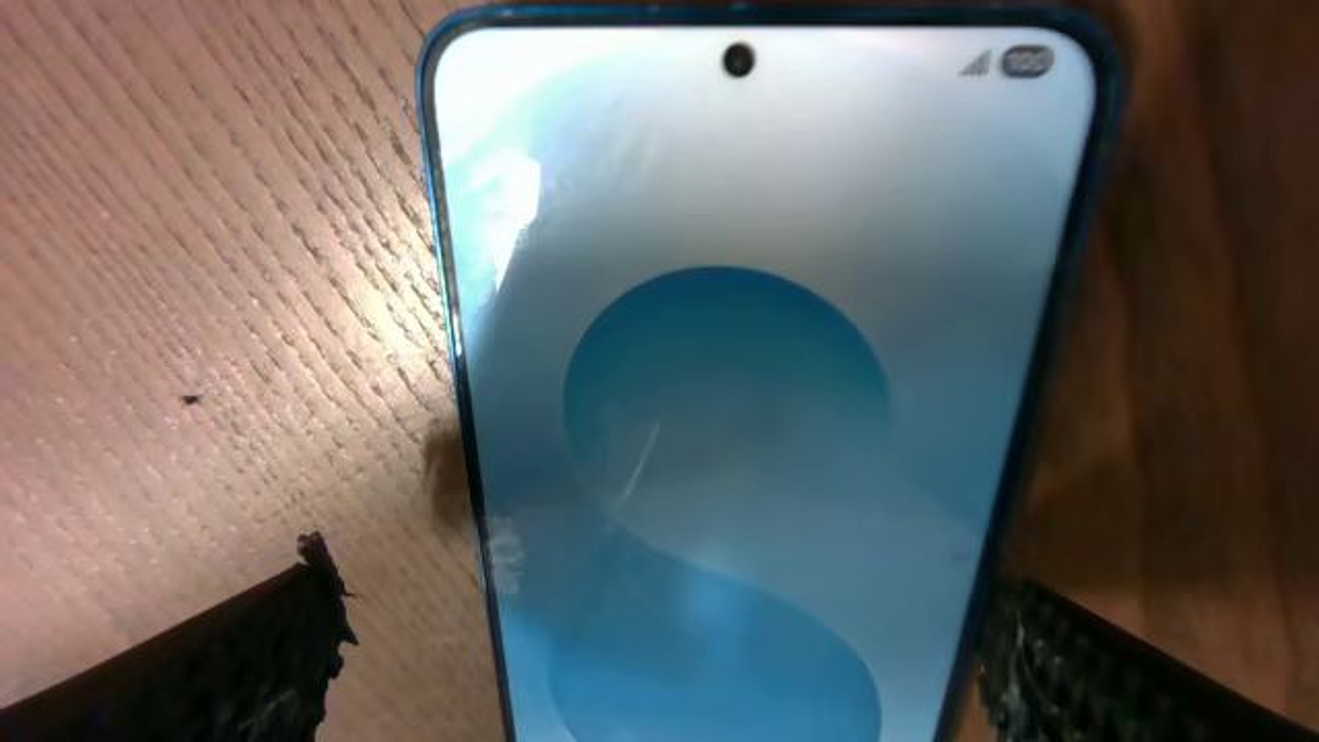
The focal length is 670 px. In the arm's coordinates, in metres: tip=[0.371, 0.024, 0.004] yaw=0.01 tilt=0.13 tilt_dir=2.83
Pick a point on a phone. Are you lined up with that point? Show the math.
Phone: at (763, 198)
Where the gripper would land: (667, 559)
Error right in the image ≈ 0.012 m
Error up in the image ≈ 0.056 m
Image right, in the arm's axes = (cos(yaw), sin(yaw)) = (cos(0.01), sin(0.01)) = (1.000, 0.010)
Image up, in the arm's axes = (-sin(yaw), cos(yaw)) = (-0.010, 1.000)
Move = error right · image right + error up · image up = 0.012 · (1.000, 0.010) + 0.056 · (-0.010, 1.000) = (0.011, 0.056) m
Target = tip + move = (0.371, 0.024) + (0.011, 0.056) = (0.382, 0.080) m
Length of the move = √(0.011² + 0.056²) = 0.057 m
Lined up (within 0.02 m)? 0.057 ≥ 0.02, so no
